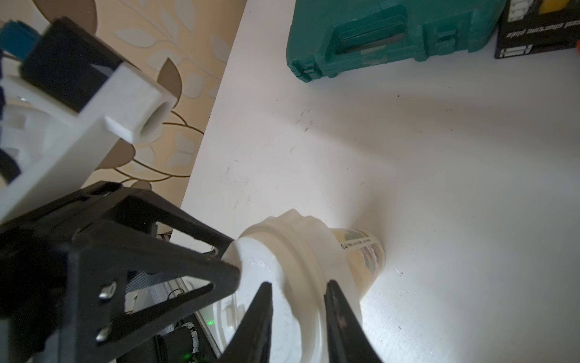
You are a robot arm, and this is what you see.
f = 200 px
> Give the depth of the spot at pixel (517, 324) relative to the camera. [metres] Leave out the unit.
0.177
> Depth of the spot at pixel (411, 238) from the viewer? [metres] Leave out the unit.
0.230
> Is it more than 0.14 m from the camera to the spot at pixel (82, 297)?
no
